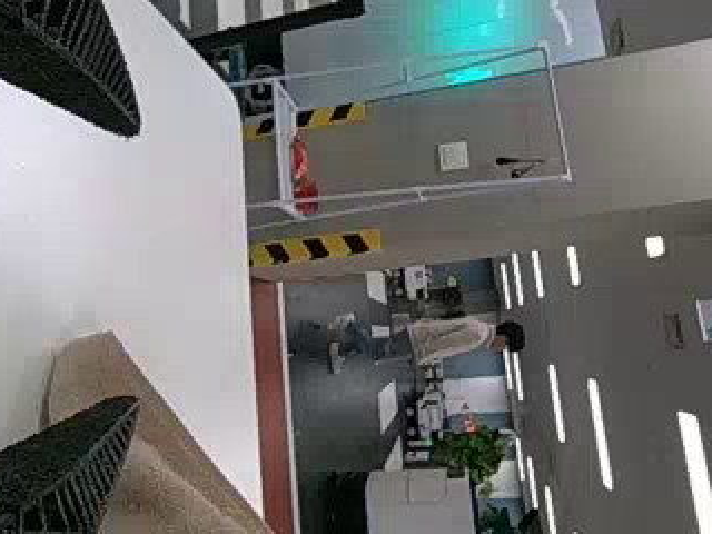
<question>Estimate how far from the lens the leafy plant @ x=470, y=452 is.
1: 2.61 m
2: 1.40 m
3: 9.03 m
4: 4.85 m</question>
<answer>3</answer>
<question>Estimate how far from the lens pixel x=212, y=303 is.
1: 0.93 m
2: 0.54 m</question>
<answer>2</answer>
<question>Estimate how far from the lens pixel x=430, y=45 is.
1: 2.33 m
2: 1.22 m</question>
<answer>1</answer>
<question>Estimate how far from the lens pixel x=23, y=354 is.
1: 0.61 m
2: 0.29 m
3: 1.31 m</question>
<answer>2</answer>
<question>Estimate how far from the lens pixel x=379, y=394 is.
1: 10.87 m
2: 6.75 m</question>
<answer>2</answer>
